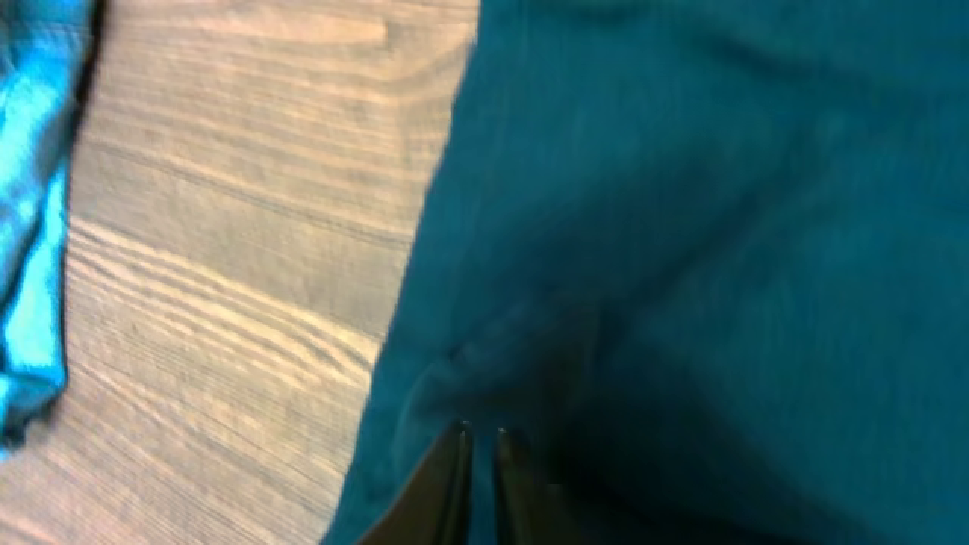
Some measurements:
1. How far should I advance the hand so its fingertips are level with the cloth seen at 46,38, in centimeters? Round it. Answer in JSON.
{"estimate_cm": 18}
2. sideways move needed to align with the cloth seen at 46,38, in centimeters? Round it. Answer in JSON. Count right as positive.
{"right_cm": -20}
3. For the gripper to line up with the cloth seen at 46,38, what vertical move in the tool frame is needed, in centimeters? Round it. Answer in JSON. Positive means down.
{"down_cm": -7}
